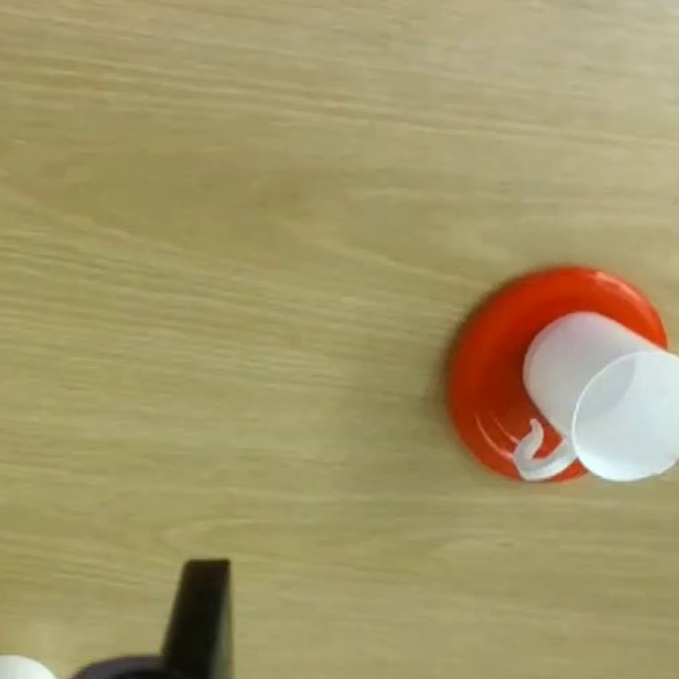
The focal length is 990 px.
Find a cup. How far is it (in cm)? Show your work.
Pixel: (613, 389)
Opposite edges: (575, 457), (641, 337)
Size in the image = sqrt((641 - 575)^2 + (457 - 337)^2) = 137 px
True size: about 7.1 cm
Distance from the camera = focal length * true size / size in the image = 990 * 7.1 / 137 = 51.3 cm
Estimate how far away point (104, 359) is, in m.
0.556
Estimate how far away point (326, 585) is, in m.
0.651
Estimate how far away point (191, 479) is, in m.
0.599
